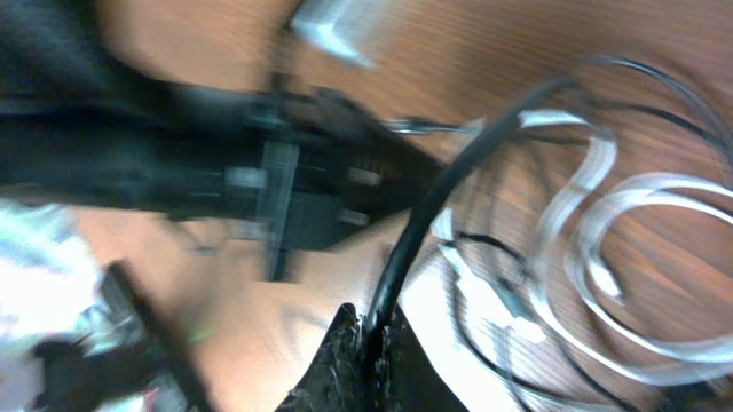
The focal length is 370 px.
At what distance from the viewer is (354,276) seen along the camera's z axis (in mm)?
364

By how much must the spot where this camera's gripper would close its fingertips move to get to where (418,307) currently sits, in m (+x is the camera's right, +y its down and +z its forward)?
(0.049, 0.055, 0.230)

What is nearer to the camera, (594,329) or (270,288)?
(594,329)

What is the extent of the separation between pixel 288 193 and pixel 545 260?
219 mm

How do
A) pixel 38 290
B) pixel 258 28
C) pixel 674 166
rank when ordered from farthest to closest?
pixel 38 290 > pixel 258 28 > pixel 674 166

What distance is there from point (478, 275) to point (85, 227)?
2.478 ft

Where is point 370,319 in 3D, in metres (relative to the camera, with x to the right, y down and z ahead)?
(0.002, 0.026, 0.082)

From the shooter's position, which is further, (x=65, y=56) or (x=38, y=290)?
(x=38, y=290)

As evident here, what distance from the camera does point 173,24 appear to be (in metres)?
0.626

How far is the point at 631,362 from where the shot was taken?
0.786ft

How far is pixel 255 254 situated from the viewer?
444mm

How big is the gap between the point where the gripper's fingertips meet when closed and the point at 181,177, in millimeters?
93

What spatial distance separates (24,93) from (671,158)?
1.082 ft

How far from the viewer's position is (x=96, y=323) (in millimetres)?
571

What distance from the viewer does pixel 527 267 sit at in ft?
0.923

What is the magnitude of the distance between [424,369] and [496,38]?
0.325m

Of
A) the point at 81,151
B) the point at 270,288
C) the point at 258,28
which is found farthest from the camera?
the point at 258,28

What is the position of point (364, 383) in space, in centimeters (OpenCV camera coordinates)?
(0.0, 3.1, 6.3)

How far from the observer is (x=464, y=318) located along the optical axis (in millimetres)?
302

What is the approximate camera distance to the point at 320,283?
38.6 cm

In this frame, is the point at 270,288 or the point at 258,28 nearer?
the point at 270,288

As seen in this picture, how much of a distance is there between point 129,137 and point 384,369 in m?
0.123

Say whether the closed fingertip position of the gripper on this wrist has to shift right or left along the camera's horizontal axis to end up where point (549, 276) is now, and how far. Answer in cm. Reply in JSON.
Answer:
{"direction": "right", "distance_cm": 13.7}

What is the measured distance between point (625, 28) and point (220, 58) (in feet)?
1.603

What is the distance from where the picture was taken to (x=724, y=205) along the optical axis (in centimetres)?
22.5

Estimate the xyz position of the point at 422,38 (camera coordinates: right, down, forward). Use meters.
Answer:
(0.057, -0.161, 0.358)

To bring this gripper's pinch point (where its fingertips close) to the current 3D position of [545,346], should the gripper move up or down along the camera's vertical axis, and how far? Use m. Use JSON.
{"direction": "down", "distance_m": 0.068}
